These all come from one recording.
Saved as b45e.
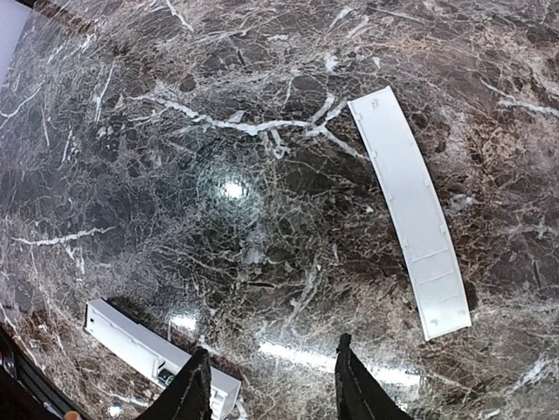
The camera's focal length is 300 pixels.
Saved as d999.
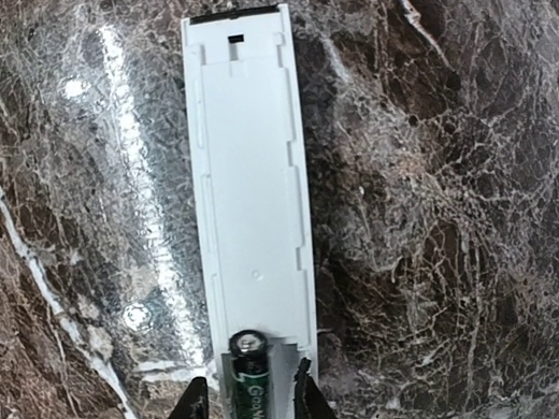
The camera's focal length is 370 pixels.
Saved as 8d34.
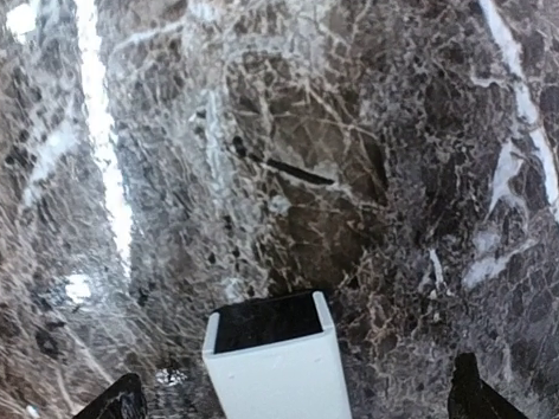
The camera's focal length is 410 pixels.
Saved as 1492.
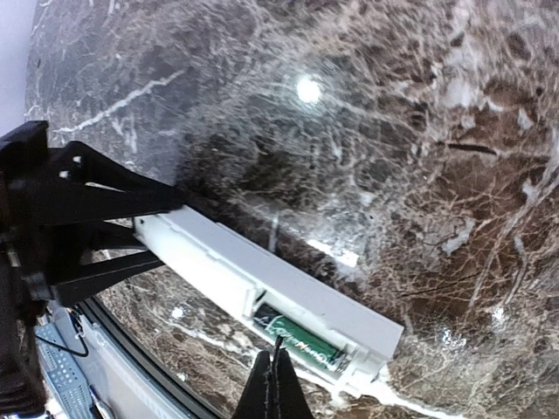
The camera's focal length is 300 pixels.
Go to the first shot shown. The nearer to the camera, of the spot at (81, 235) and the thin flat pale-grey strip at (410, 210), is the thin flat pale-grey strip at (410, 210).
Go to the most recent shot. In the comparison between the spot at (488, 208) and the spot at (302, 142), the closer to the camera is the spot at (488, 208).
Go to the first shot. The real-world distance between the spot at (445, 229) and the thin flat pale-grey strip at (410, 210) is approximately 0.02 metres.
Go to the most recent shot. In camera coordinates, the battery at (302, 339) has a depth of 0.11 metres.
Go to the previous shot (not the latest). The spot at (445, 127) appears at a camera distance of 0.10 metres.
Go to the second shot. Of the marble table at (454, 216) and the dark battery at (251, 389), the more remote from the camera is the marble table.
